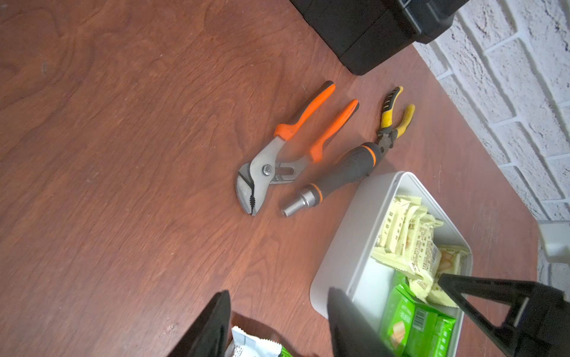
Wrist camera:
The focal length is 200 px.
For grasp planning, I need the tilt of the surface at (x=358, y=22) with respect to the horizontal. 86°
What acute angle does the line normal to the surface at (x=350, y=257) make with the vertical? 89°
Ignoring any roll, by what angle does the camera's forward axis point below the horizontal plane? 62°
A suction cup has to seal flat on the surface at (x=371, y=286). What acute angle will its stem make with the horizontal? 89°
